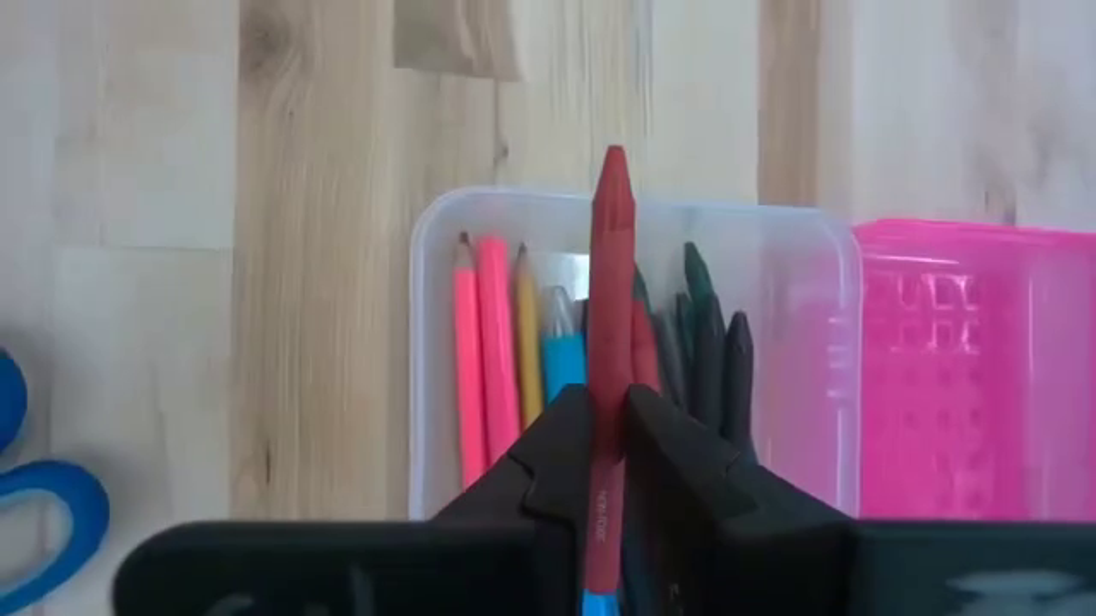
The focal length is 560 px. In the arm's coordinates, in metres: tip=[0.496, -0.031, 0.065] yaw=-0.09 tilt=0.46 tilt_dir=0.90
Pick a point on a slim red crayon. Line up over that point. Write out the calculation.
Slim red crayon: pixel (612, 259)
Where the gripper would land: (530, 374)
Offset right in the image ~ -0.003 m
Offset up in the image ~ 0.027 m
Image right, in the arm's axes = (cos(yaw), sin(yaw)) = (cos(-0.09), sin(-0.09)) = (0.996, -0.090)
Image up, in the arm's axes = (-sin(yaw), cos(yaw)) = (0.090, 0.996)
Move = offset right * image right + offset up * image up = -0.003 * (0.996, -0.090) + 0.027 * (0.090, 0.996) = (-0.001, 0.027) m
Goal = tip + move = (0.496, -0.031) + (-0.001, 0.027) = (0.495, -0.004) m
Length of the move = sqrt((-0.001)**2 + 0.027**2) = 0.027 m
Lined up to begin with (within 0.02 m)? 0.027 >= 0.02, so no
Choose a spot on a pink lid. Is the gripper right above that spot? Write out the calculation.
Pink lid: pixel (975, 370)
Where the gripper would land: (530, 374)
Offset right in the image ~ 0.190 m
Offset up in the image ~ -0.004 m
Image right, in the arm's axes = (cos(yaw), sin(yaw)) = (cos(-0.09), sin(-0.09)) = (0.996, -0.090)
Image up, in the arm's axes = (-sin(yaw), cos(yaw)) = (0.090, 0.996)
Move = offset right * image right + offset up * image up = 0.190 * (0.996, -0.090) + (-0.004) * (0.090, 0.996) = (0.189, -0.021) m
Goal = tip + move = (0.496, -0.031) + (0.189, -0.021) = (0.685, -0.052) m
Length of the move = sqrt(0.189**2 + (-0.021)**2) = 0.190 m
Lined up (within 0.02 m)? 0.190 >= 0.02, so no
